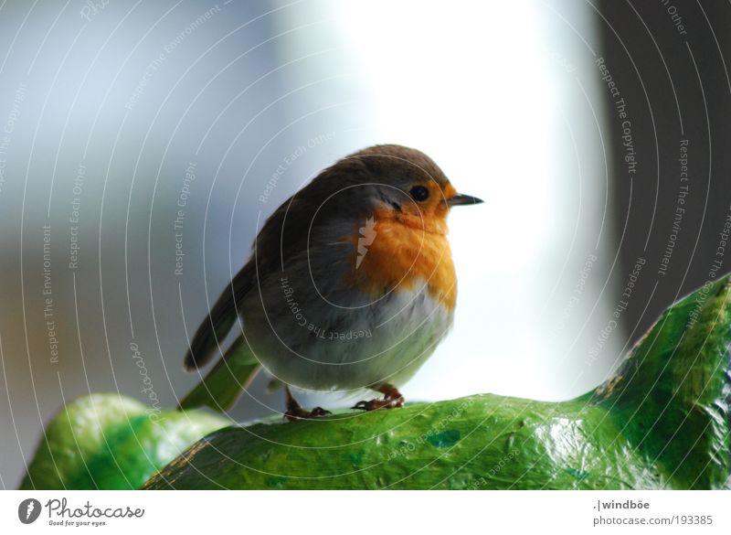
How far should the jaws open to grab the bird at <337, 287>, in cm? ~7.8cm.
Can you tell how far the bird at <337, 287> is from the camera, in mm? ~413mm.
